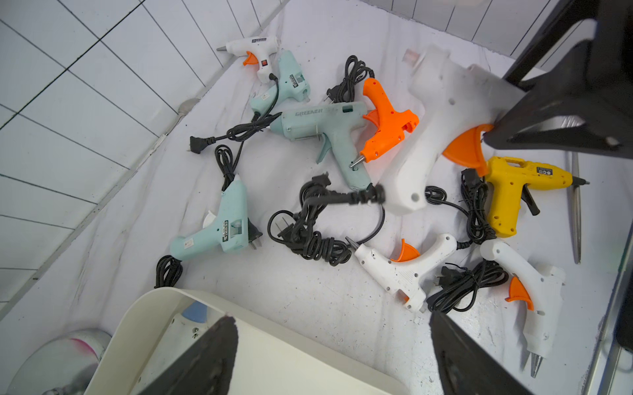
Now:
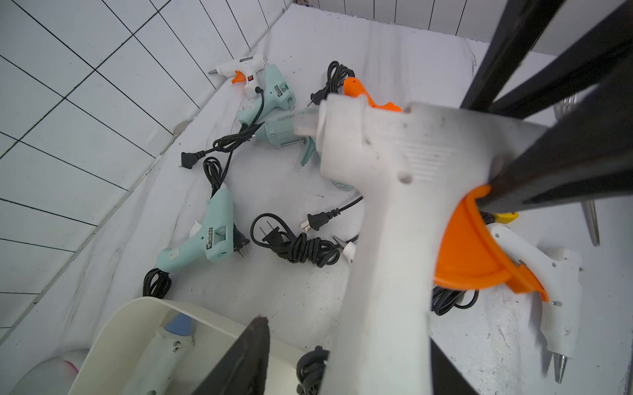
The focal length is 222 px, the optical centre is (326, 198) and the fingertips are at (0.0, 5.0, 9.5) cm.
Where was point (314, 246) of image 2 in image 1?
[328, 246]
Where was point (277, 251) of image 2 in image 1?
[291, 247]
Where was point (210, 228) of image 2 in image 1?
[226, 221]
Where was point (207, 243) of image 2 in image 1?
[223, 235]
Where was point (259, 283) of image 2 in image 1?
[272, 276]
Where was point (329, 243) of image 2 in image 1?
[341, 243]
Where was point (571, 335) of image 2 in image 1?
[549, 340]
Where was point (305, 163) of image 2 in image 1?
[320, 161]
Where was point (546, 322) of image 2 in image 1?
[529, 327]
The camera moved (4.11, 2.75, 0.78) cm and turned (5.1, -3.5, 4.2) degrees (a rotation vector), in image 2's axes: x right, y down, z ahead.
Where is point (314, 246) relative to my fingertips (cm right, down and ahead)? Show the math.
Match in image 1: (328, 246)
Lens distortion: small
Corrected for the turn = (328, 246) rotated by (-5.1, 3.5, -4.2) degrees = (346, 267)
Disparity in x = 346 - 314 = 32 px
Pixels from centre = 346 - 326 = 20 px
Depth = (focal length * move right - pixels from centre * move ahead) / disparity = (222 * 4.11 - 20 * 0.78) / 32 = (912.42 - 15.6) / 32 = 896.82 / 32 = 28.0 cm
Right of the camera ~ -1.5 cm
Down from the camera ~ 5.8 cm
From the fingertips = (right, down, depth) - fingertips = (-1.5, 5.8, 28.0) - (0.0, 5.0, 9.5) = (-1.5, 0.8, 18.5) cm
Between the fingers? no
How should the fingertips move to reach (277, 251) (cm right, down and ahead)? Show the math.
Match in image 1: (291, 247)
Lens distortion: small
Corrected for the turn = (291, 247) rotated by (-5.1, 3.5, -4.2) degrees = (309, 270)
Disparity in x = 309 - 277 = 32 px
Pixels from centre = 309 - 326 = -17 px
Depth = (focal length * move right - pixels from centre * move ahead) / disparity = (222 * 4.11 - (-17) * 0.78) / 32 = (912.42 - (-13.26)) / 32 = 925.68 / 32 = 28.9 cm
Right of the camera ~ -6.4 cm
Down from the camera ~ 6.5 cm
From the fingertips = (right, down, depth) - fingertips = (-6.4, 6.5, 28.9) - (0.0, 5.0, 9.5) = (-6.4, 1.5, 19.4) cm
Between the fingers? no
